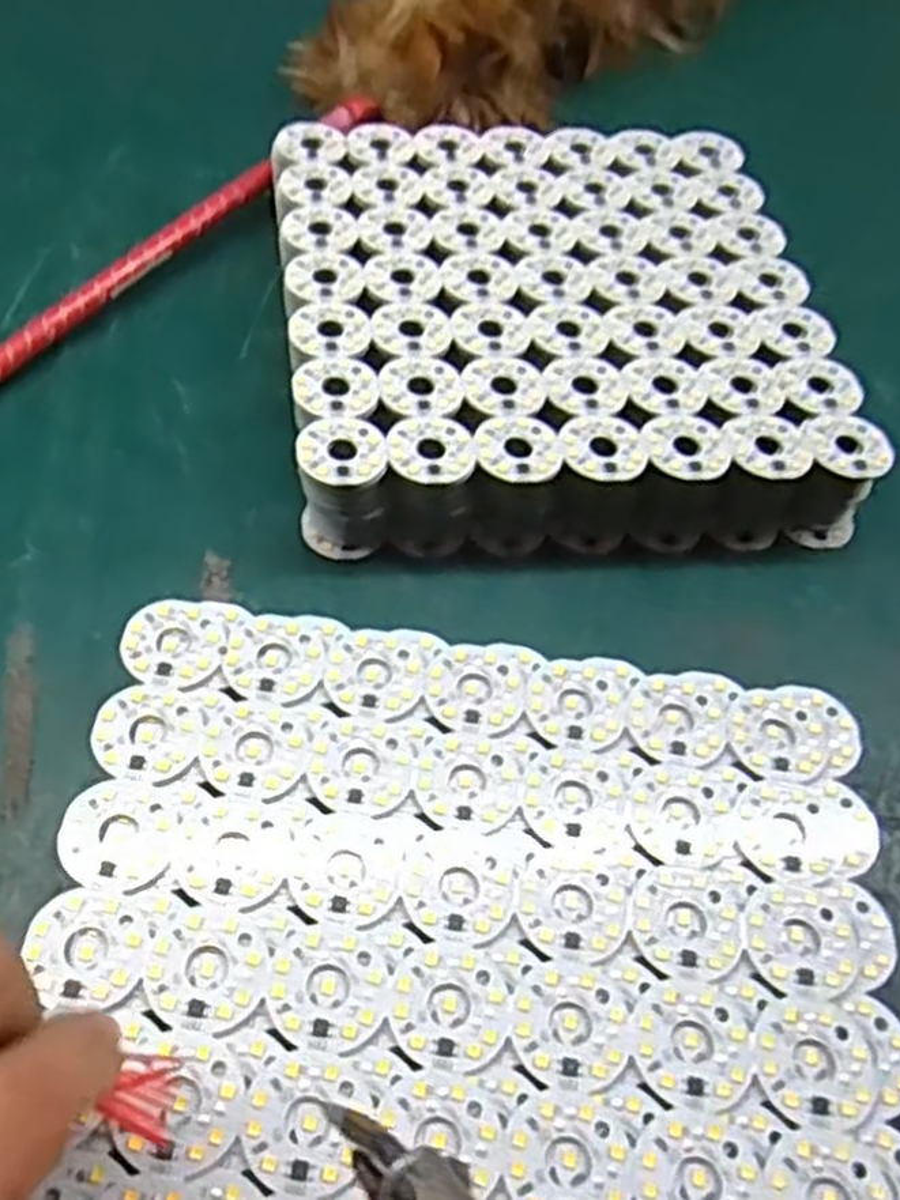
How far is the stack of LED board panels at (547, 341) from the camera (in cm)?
42.3
